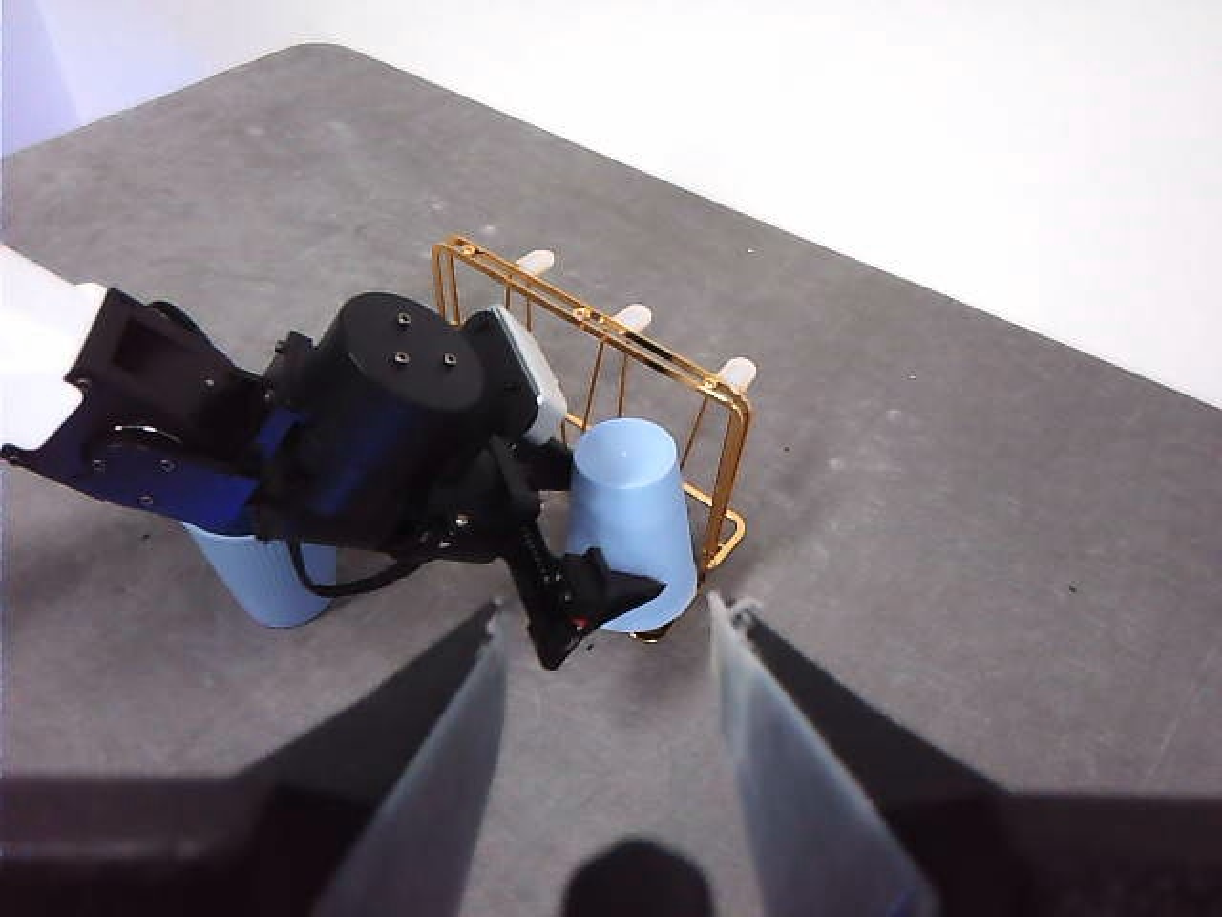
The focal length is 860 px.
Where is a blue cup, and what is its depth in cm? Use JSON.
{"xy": [625, 505], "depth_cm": 42.5}
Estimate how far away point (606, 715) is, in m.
0.513
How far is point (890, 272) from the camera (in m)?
0.856
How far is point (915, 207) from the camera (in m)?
0.805
